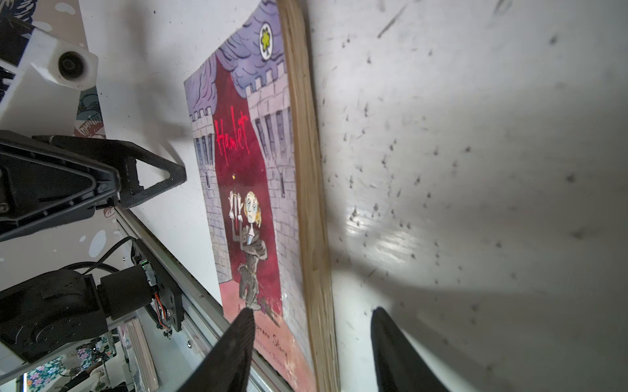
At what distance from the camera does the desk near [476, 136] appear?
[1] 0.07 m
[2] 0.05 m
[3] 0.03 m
1
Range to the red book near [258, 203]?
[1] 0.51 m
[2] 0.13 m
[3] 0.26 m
2
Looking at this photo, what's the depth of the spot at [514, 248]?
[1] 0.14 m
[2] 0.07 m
2
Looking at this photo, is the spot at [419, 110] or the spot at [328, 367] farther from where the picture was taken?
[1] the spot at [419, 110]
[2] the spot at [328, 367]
2
